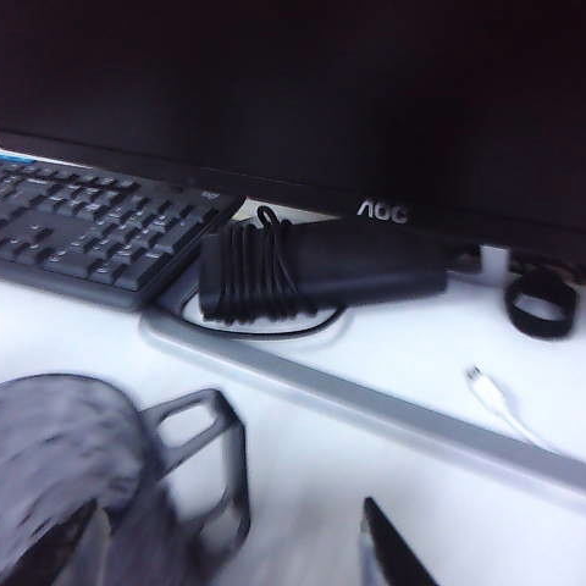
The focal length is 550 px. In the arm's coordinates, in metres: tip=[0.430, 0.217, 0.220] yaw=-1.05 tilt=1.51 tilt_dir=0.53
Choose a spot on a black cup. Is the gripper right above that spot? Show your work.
Black cup: at (16, 476)
Spot straight below the gripper: below the picture
Offset right in the picture ≈ -0.070 m
Offset up in the picture ≈ 0.038 m
Picture right, in the arm's axes = (cos(yaw), sin(yaw)) = (cos(-1.05), sin(-1.05)) = (0.498, -0.867)
Picture up, in the arm's axes = (-sin(yaw), cos(yaw)) = (0.867, 0.498)
Move = offset right × picture right + offset up × picture up = -0.070 × (0.498, -0.867) + 0.038 × (0.867, 0.498) = (-0.002, 0.080) m
Goal = tip + move = (0.430, 0.217) + (-0.002, 0.080) = (0.428, 0.297) m
Distance to move = √((-0.002)² + 0.080²) = 0.080 m
Lined up (within 0.02 m)? 0.080 ≥ 0.02, so no
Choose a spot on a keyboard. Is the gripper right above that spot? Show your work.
Keyboard: at (47, 226)
Spot straight below the gripper: below the picture
Offset right in the picture ≈ -0.178 m
Offset up in the picture ≈ 0.296 m
Picture right, in the arm's axes = (cos(yaw), sin(yaw)) = (cos(-1.05), sin(-1.05)) = (0.498, -0.867)
Picture up, in the arm's axes = (-sin(yaw), cos(yaw)) = (0.867, 0.498)
Move = offset right × picture right + offset up × picture up = -0.178 × (0.498, -0.867) + 0.296 × (0.867, 0.498) = (0.168, 0.302) m
Goal = tip + move = (0.430, 0.217) + (0.168, 0.302) = (0.598, 0.519) m
Distance to move = √(0.168² + 0.302²) = 0.346 m
Lined up (within 0.02 m)? 0.346 ≥ 0.02, so no
